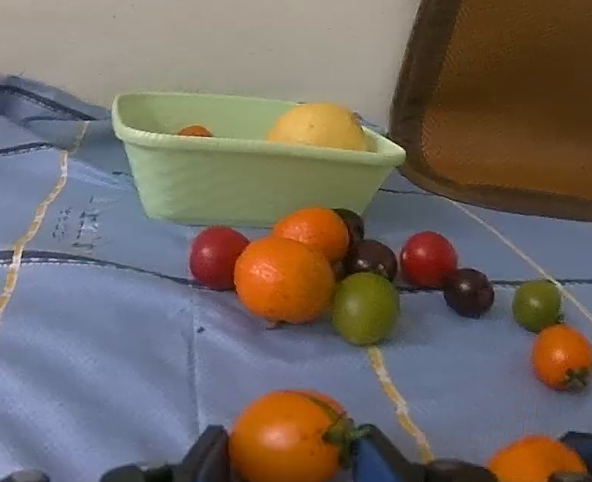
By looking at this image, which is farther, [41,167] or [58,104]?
[58,104]

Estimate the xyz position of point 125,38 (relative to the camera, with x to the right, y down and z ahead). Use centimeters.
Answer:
(-14.5, -17.7, 44.8)

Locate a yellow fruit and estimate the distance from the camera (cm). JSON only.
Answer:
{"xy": [317, 127], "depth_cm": 34.1}

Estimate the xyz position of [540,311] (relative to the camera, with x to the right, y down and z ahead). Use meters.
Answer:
(0.121, 0.032, 0.259)

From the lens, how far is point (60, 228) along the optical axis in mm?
281

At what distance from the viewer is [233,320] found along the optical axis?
0.230 m

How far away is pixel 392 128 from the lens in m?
0.546

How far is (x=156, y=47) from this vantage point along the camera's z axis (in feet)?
1.511

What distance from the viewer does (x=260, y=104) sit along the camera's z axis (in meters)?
0.444

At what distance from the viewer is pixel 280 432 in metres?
0.135

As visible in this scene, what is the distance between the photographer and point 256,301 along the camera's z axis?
0.220 meters

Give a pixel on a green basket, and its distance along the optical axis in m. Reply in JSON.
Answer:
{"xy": [248, 167], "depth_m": 0.295}

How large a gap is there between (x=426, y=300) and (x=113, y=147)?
275 mm

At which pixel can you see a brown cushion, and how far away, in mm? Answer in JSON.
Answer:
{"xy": [528, 76], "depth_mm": 550}

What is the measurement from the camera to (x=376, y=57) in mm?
523

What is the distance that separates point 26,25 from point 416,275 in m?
0.376

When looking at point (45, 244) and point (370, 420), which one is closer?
point (370, 420)

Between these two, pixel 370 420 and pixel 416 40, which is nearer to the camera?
pixel 370 420

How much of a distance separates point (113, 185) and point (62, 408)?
0.203 m

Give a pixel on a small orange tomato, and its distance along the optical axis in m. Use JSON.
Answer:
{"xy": [562, 356], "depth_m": 0.218}

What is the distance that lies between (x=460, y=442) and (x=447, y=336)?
0.071 meters
